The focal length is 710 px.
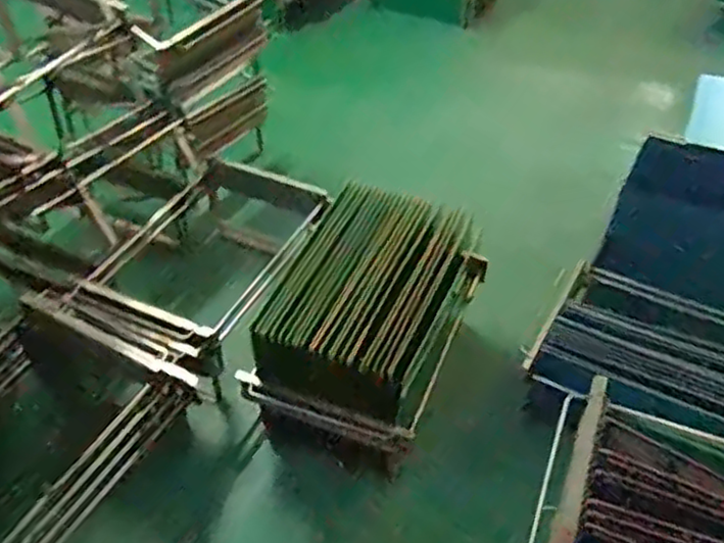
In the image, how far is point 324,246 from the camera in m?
1.78

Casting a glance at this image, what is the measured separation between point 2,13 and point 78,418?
1.20m

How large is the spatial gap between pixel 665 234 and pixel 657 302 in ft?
0.71

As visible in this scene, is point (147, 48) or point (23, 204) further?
point (147, 48)

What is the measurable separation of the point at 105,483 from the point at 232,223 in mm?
1141

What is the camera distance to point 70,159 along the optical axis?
6.774 feet

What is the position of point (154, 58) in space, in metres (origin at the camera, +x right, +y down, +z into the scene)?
(-0.653, -0.670, 2.243)

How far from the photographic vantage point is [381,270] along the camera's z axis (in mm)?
1682

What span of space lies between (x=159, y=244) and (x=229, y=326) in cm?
66.6

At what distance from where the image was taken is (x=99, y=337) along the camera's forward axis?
1768mm

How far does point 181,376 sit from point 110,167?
776 millimetres

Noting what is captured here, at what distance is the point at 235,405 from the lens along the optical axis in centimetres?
188.8

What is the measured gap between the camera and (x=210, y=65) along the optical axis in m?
2.30

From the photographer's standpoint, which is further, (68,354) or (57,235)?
(57,235)

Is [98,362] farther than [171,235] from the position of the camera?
No

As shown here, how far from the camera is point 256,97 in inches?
100.09

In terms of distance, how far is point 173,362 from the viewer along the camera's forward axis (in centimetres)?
172.4

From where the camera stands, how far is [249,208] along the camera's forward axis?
2527 mm

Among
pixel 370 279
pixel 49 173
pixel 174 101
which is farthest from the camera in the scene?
pixel 174 101

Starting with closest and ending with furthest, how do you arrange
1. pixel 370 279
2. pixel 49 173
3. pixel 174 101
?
1. pixel 370 279
2. pixel 49 173
3. pixel 174 101

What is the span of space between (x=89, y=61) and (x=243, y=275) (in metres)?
0.87

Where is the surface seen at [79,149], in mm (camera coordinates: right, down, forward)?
(-828, -357, 2087)

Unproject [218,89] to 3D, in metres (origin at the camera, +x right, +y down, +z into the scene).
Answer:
(-0.484, -0.613, 2.396)
